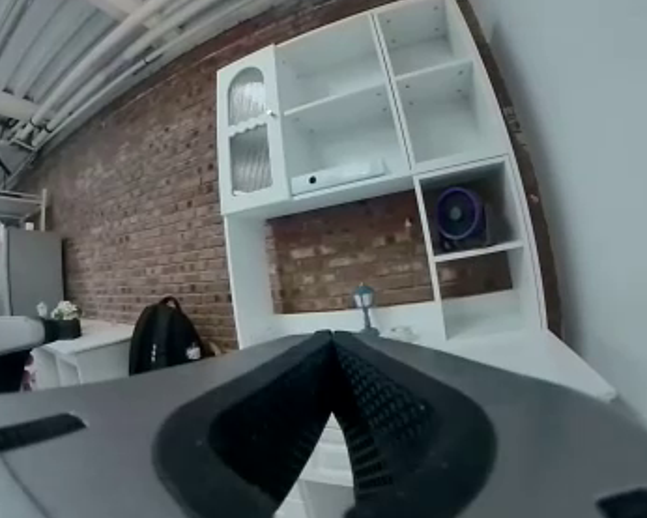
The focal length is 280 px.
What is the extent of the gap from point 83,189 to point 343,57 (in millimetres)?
2457

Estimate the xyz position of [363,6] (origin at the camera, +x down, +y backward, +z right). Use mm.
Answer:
(-1333, -1125, 211)

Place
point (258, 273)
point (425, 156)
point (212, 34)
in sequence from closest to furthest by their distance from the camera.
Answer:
point (425, 156) < point (258, 273) < point (212, 34)

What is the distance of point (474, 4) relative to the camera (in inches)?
34.82

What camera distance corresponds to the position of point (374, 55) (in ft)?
3.364

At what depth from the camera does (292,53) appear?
1000 millimetres

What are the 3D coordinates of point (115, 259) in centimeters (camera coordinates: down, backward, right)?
(5.8, -183.9, -151.9)

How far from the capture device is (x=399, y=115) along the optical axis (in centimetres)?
82.0

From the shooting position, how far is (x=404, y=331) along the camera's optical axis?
0.921 m

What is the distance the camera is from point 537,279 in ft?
2.340

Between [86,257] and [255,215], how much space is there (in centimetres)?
187.3

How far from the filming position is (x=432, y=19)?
82.4 cm

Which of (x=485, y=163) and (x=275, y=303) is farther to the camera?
(x=275, y=303)

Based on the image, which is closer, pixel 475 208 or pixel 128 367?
pixel 475 208

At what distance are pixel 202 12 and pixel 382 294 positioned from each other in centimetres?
200.6

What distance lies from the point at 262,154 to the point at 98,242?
1.827m

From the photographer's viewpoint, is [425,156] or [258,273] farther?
[258,273]

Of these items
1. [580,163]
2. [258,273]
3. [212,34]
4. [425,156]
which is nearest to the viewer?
[580,163]

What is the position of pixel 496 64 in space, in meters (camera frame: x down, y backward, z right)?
(-0.829, -0.933, 0.777)

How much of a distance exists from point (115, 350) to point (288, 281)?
1.011 metres

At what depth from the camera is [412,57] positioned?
3.185 ft

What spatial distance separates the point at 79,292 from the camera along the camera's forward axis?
2.063 metres

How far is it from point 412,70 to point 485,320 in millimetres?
1034
